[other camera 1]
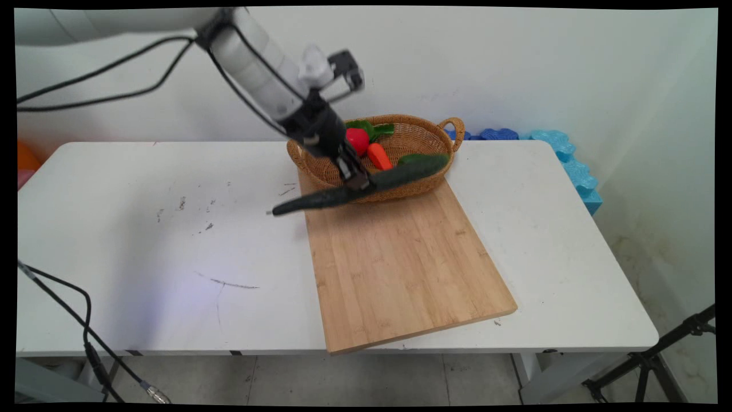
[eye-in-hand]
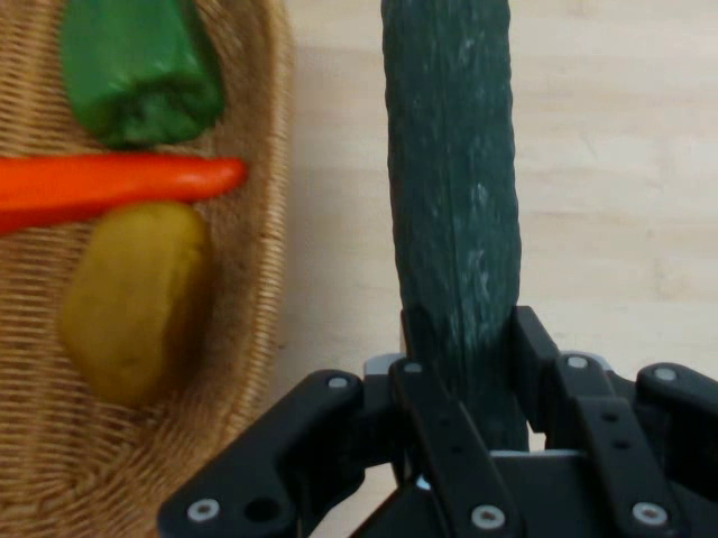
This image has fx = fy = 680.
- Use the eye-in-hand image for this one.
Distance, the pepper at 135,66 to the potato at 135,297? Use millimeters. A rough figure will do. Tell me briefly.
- Somewhere around 102 mm.
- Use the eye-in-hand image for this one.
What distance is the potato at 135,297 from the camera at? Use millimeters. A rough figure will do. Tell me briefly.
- Maybe 283 mm.
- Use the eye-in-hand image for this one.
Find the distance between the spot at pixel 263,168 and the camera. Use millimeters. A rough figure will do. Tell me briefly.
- The depth is 307 mm.
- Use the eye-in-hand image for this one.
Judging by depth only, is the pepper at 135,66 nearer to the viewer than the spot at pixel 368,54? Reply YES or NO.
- YES
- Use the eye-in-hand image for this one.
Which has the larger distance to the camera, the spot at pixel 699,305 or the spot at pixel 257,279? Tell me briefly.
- Probably the spot at pixel 699,305.
